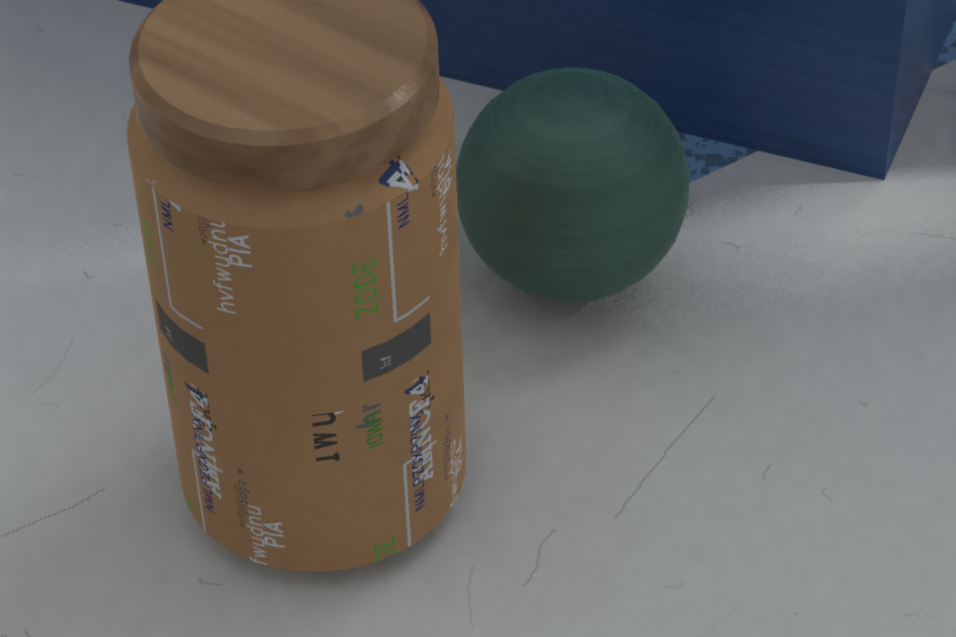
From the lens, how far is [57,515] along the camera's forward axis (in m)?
0.545

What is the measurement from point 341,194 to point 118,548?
12.3 centimetres

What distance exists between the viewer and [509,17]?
635 mm

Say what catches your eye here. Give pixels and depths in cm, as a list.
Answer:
- ball [572,184]: 55.2 cm

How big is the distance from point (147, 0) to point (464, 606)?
0.240 meters

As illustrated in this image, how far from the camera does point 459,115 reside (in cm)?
64.6

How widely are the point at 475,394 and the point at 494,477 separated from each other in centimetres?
2.7

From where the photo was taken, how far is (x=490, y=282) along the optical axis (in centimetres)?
59.8

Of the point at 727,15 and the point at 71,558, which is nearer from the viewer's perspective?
the point at 71,558

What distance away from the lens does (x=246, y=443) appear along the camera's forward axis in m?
0.498

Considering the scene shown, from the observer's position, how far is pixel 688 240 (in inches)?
23.93

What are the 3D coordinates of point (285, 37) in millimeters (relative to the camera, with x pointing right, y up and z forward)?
(-37, 54, 464)

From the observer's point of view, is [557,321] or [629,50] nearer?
[557,321]

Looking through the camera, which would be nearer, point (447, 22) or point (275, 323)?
point (275, 323)

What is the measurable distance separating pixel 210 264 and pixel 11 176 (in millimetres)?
183

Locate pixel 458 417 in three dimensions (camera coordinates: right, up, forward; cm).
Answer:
(-0.4, -2.2, 52.4)

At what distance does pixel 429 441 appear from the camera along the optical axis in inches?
20.16

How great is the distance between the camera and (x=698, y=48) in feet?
2.027
